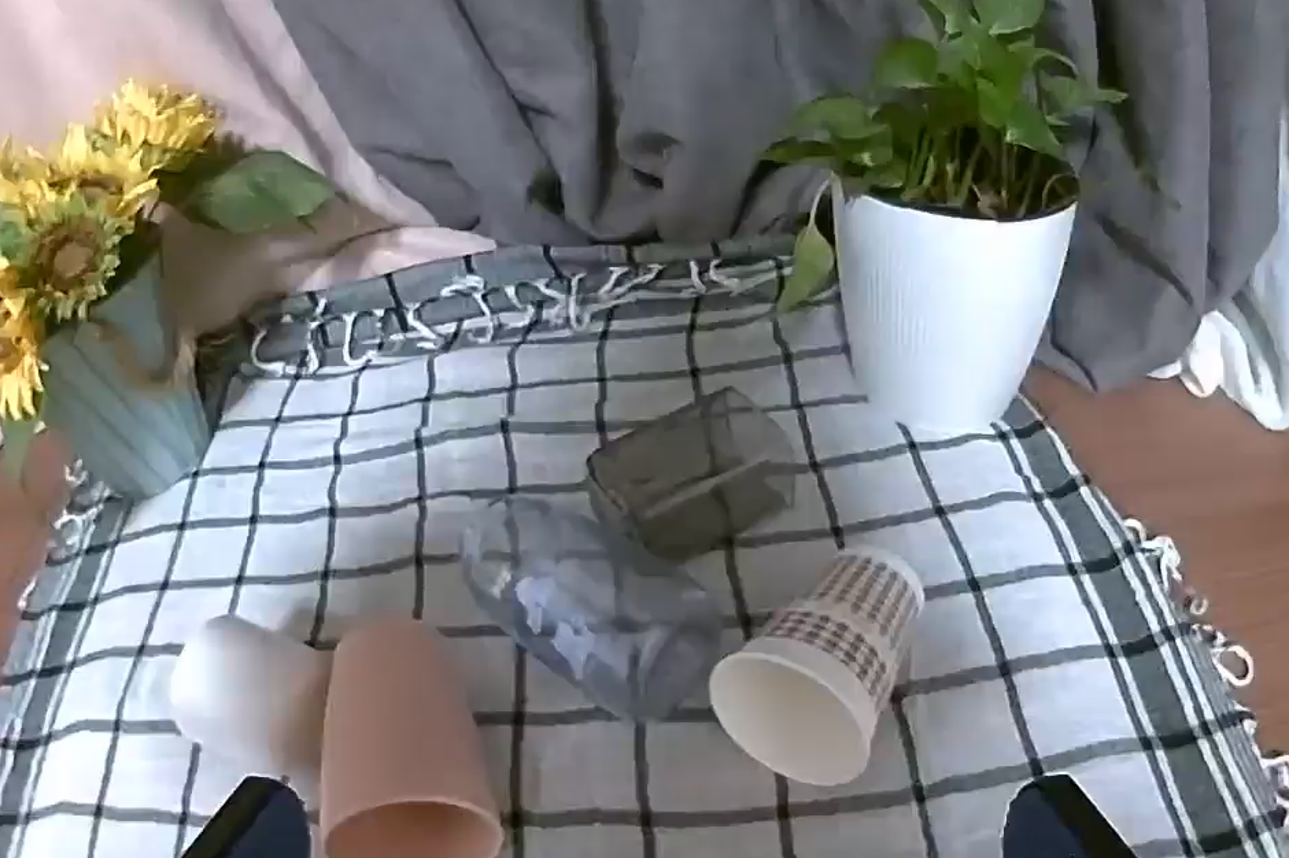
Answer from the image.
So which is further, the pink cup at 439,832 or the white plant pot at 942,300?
It would be the white plant pot.
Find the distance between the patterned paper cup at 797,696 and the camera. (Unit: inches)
12.9 in.
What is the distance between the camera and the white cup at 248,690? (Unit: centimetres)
That's 34.3 cm.
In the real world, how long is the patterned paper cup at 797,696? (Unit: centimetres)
It measures roughly 10.3 cm.
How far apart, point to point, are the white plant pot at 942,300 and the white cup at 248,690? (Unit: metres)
approx 0.390 m
